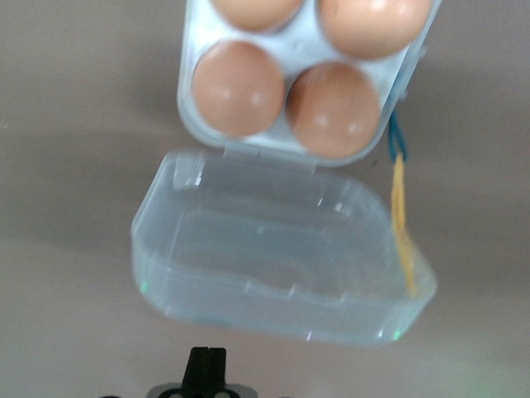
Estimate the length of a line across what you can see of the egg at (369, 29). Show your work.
Physical size ≈ 3.9 cm
Edges: (324, 29), (421, 29)
Size in the image = 421 − 324 = 97 px
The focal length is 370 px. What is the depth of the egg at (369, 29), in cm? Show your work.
Depth = focal length × physical size ÷ size in the image = 370 × 3.9 ÷ 97 = 14.9 cm
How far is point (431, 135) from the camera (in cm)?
21.3
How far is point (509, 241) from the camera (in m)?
0.258
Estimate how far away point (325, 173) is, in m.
0.225
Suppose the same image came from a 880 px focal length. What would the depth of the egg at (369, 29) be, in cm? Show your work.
Depth = focal length × physical size ÷ size in the image = 880 × 3.9 ÷ 97 = 35.4 cm
